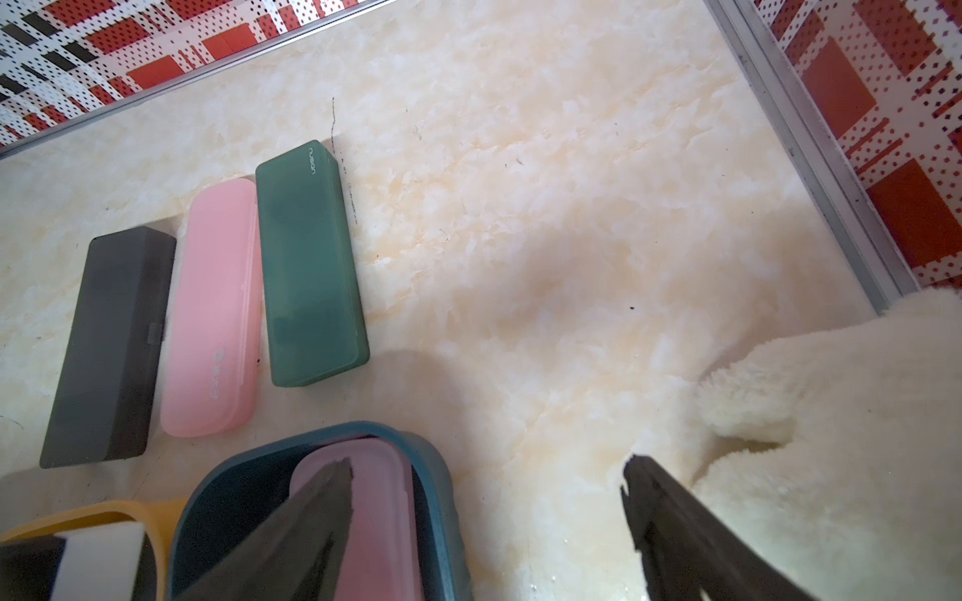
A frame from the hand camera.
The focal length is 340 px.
Operator: Tell me whether the green case at (310, 265) is left or right of the black case at (111, 344) in the image.
[A] right [B] left
Robot: A
Operator: which direction should the gripper slide sideways so it gets farther from the pink case at (213, 307)?
[A] left [B] right
Robot: B
Operator: Does a 9 centimetres forward stroke of the gripper carry the fingertips past the green case at (310, 265)?
[A] Yes [B] No
Robot: B
